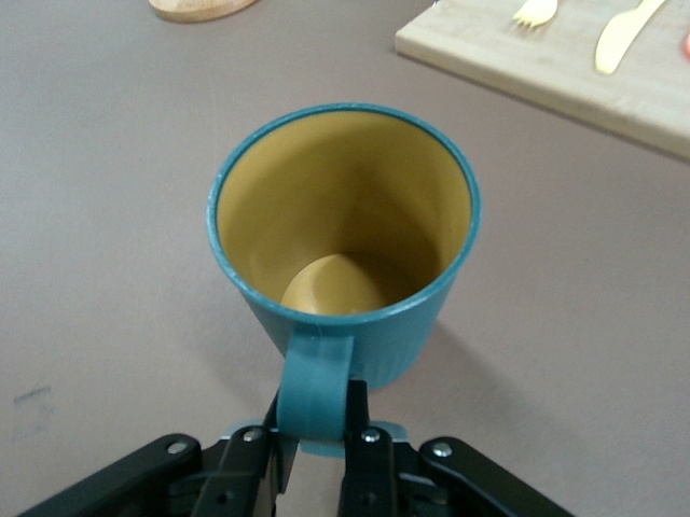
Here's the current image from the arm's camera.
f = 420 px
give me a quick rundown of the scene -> A black gripper is at the handle of a blue mug with a yellow interior, over a plain greyish surface. At the top right is a pale wooden board with a pale yellow fork and knife on it, and the edge of another wooden item shows at the top left. The mug looks empty.
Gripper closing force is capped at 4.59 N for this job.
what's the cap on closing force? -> The closing force is capped at 4.59 N.
Am I right that the spot at pixel (88, 487) is closer to the camera than the cup at (343, 238), or not? (yes/no) -> yes
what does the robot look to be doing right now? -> Gripping a mug by its handle
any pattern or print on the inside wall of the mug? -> No, plain yellow
